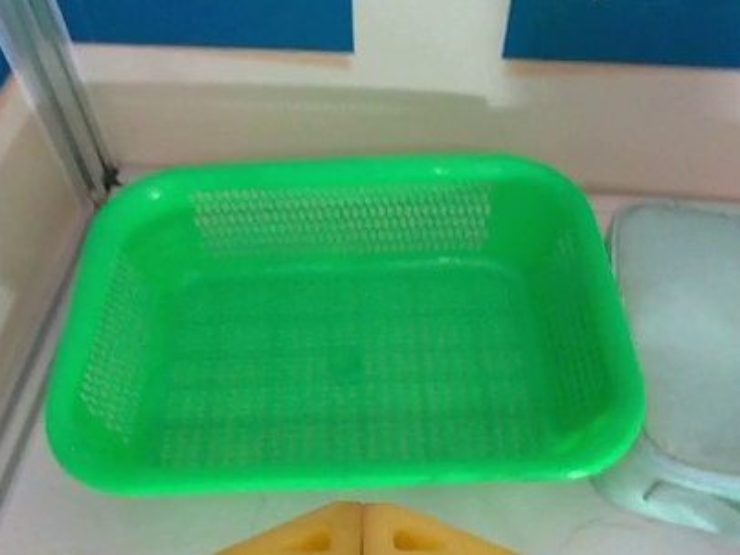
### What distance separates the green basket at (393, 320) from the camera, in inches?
23 in

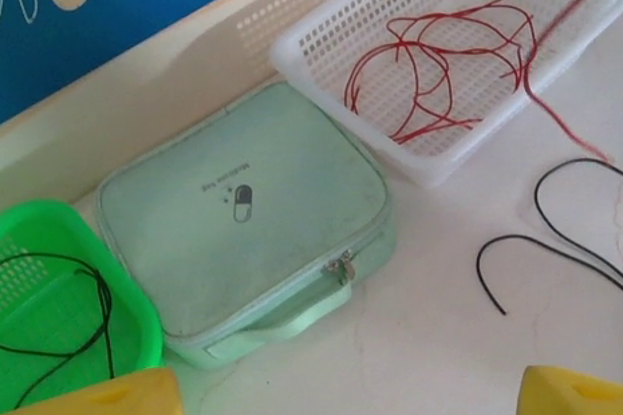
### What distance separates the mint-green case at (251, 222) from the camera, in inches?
20 in

